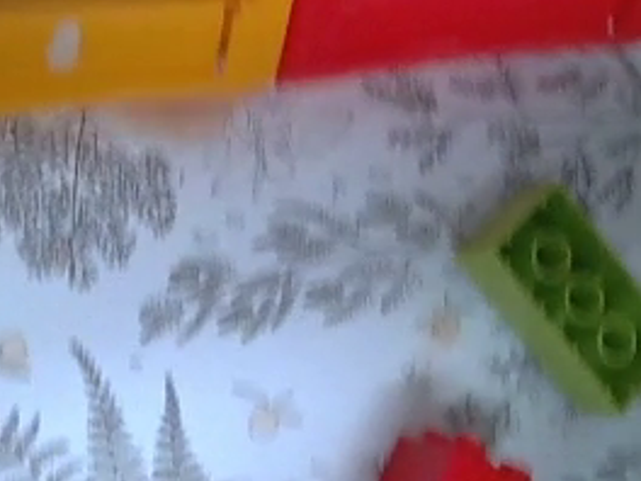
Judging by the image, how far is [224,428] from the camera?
26.4 cm

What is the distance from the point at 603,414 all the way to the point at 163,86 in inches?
6.37

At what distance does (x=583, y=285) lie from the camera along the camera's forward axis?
29.1 centimetres

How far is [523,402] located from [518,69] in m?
0.104

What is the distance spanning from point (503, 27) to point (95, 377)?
0.146m

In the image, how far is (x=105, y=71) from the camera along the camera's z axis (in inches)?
8.84

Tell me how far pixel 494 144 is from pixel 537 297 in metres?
0.051

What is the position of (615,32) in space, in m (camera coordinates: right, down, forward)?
(0.083, -0.060, 0.289)

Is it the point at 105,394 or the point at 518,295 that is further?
the point at 518,295

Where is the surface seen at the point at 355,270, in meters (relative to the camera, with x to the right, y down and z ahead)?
(0.009, 0.009, 0.284)

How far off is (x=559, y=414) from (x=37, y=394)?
16.1cm

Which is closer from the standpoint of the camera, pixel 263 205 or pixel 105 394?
pixel 105 394

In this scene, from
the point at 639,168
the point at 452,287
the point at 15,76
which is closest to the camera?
the point at 15,76

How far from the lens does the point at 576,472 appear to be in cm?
30.8

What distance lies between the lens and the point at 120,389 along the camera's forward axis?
253mm

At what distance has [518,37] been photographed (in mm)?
274

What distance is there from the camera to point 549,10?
0.272 m

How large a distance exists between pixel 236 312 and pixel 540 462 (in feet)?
0.352

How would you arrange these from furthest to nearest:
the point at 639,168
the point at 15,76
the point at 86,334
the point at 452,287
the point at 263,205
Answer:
the point at 639,168
the point at 452,287
the point at 263,205
the point at 86,334
the point at 15,76

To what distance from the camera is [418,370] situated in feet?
0.949

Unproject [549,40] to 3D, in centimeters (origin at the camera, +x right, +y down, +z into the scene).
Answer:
(6.3, -5.7, 28.1)

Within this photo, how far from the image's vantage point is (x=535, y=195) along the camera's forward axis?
0.285 m
